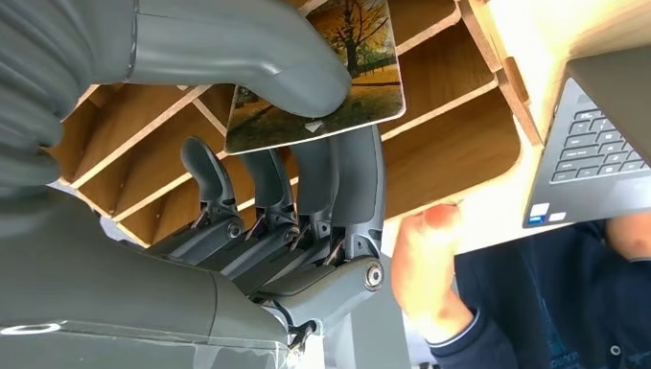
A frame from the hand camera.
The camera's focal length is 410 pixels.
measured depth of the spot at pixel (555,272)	51.7 cm
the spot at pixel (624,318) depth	47.7 cm
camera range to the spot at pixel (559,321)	47.6 cm
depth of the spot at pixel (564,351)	45.3 cm
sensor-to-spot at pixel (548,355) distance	44.8 cm
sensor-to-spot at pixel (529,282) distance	49.7 cm
